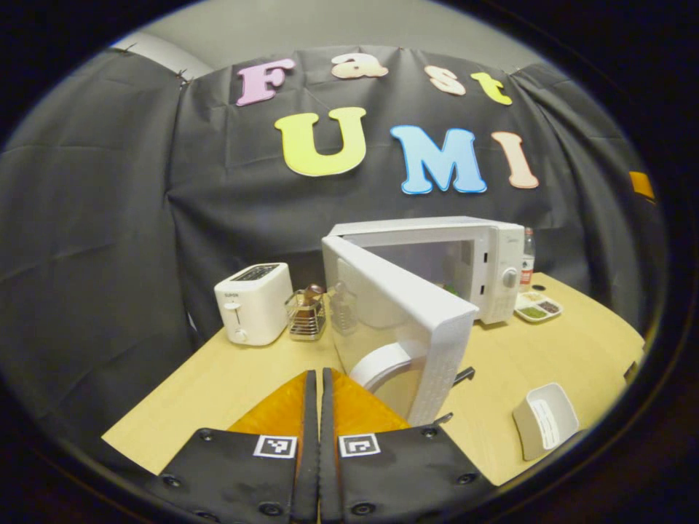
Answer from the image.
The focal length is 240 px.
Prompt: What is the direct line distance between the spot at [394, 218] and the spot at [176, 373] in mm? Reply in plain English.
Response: Measured point to point, the spot at [394, 218] and the spot at [176, 373] are 850 mm apart.

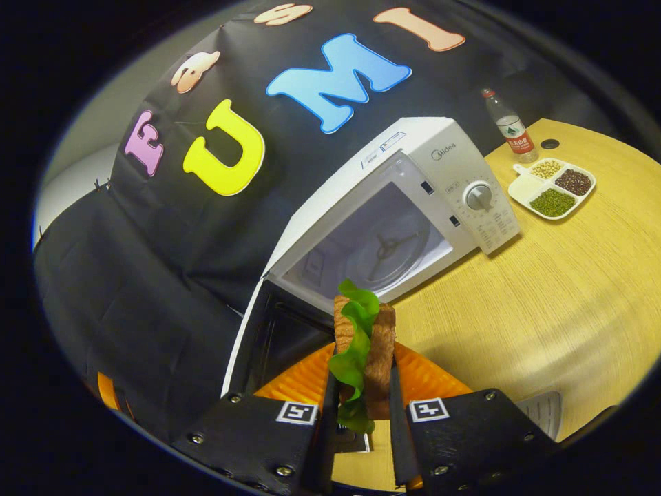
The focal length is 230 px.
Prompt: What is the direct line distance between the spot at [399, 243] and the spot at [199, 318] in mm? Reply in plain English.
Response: Measured point to point, the spot at [399, 243] and the spot at [199, 318] are 1136 mm apart.

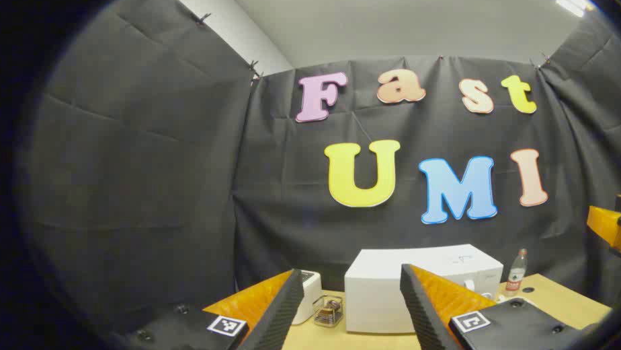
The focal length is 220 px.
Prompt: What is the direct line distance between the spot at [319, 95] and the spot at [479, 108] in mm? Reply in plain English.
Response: Measured point to point, the spot at [319, 95] and the spot at [479, 108] are 907 mm apart.

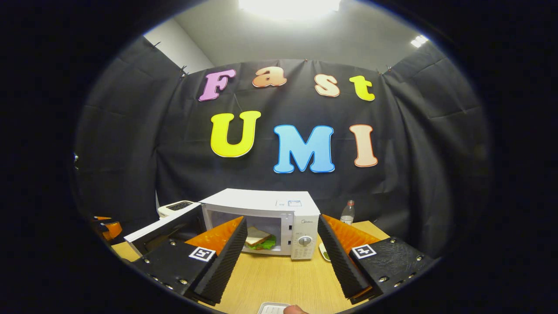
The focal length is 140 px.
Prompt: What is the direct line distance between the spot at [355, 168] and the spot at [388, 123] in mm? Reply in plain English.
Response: Measured point to point, the spot at [355, 168] and the spot at [388, 123] are 481 mm apart.

